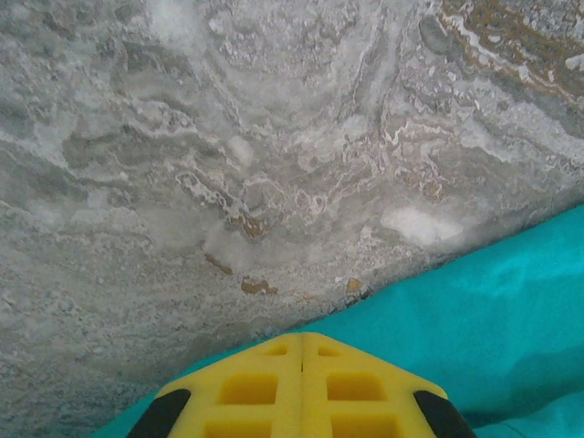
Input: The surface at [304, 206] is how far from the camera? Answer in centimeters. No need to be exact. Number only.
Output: 12
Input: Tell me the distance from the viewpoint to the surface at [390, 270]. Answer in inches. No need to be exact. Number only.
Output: 5
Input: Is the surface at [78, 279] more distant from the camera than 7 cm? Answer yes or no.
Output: yes
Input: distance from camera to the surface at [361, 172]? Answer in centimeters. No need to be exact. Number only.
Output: 13
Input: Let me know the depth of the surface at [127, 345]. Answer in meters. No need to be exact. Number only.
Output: 0.11
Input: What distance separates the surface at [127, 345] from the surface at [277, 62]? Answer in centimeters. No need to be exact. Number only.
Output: 10
